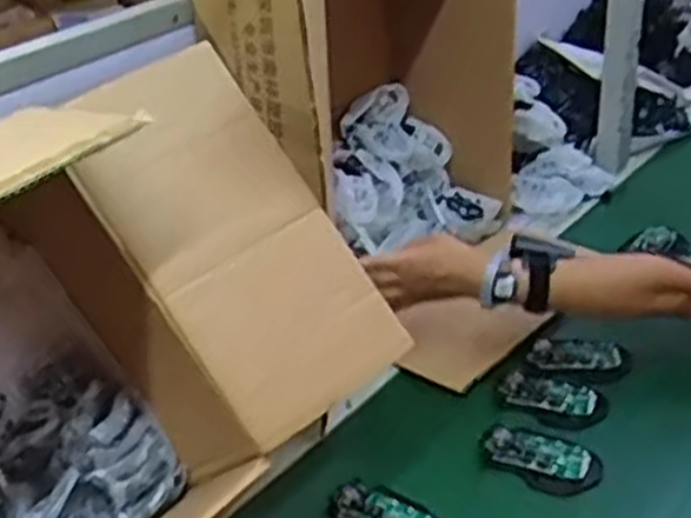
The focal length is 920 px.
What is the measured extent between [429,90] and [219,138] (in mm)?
626

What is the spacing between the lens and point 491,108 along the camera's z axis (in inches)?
52.43

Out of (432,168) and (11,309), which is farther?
(432,168)

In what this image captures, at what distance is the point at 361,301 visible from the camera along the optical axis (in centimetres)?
80.2

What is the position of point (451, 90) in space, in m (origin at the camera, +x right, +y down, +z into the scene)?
(0.153, -0.245, 1.340)

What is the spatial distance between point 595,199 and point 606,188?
2.5 cm

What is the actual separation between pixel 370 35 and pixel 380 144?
165 mm

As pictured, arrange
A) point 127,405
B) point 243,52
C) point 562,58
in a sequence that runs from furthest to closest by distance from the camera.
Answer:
point 562,58 → point 243,52 → point 127,405

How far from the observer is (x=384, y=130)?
1290 mm

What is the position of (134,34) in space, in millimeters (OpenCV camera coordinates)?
(-239, -254, 1027)

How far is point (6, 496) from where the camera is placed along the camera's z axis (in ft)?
2.578

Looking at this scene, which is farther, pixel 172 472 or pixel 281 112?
pixel 281 112

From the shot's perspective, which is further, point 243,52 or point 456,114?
point 456,114

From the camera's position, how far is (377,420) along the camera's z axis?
0.961m

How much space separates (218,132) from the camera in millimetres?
795

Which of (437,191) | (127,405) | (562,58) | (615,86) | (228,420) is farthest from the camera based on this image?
(562,58)

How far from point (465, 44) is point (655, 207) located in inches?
14.69

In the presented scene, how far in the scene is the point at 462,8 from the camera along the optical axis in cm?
123.0

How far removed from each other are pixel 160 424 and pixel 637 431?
1.535 feet

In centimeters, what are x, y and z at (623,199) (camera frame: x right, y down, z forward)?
(40.7, -8.8, 137.6)

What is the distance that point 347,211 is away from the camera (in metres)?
1.176

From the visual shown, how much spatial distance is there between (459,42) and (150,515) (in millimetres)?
771

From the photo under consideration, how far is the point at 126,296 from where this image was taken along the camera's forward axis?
78.3cm
